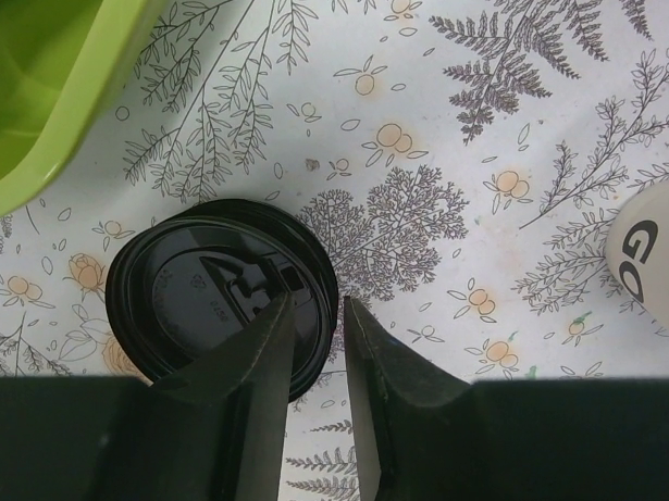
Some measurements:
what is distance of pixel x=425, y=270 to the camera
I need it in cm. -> 21.7 cm
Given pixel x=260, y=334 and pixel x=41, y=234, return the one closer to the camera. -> Pixel x=260, y=334
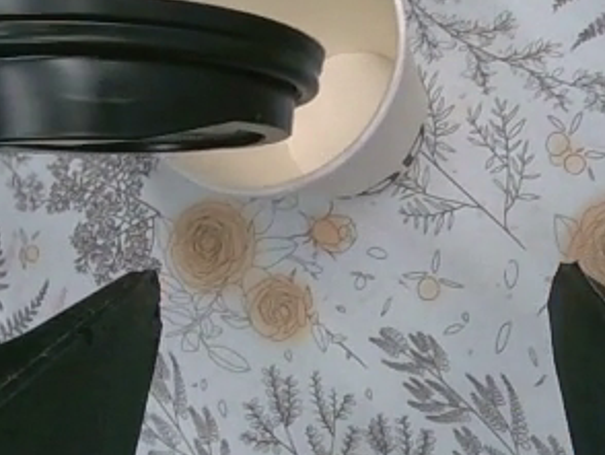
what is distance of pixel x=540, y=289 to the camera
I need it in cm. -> 31.1 cm
